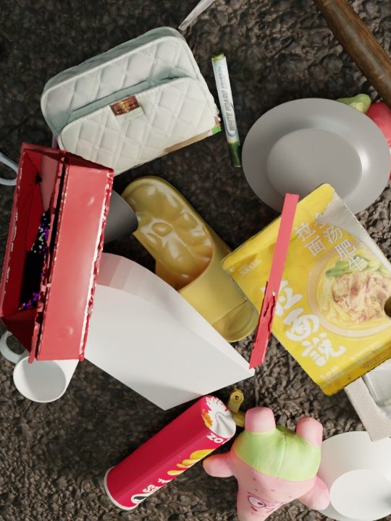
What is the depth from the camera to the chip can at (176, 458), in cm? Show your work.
Edges: (110, 500), (228, 409)
Physical span parallel to the image plane ≈ 21.6 cm
Span in pixels = √((228 - 110)² + (500 - 409)²) = 149 px
Focal length ≈ 660 px
Distance = focal length × physical span / span in pixels = 660 × 21.6 / 149 = 95.7 cm
